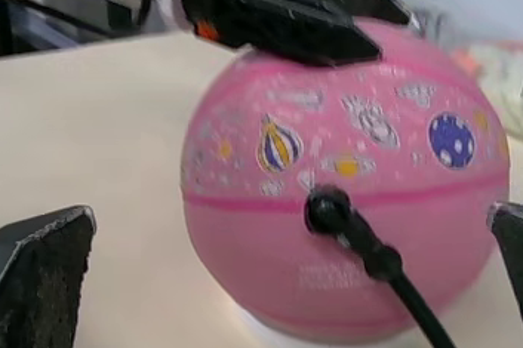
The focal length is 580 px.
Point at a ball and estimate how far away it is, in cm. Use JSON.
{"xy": [399, 131], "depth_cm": 25.6}
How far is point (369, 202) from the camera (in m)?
0.25
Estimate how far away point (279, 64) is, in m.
0.28
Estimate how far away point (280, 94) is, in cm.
26.7
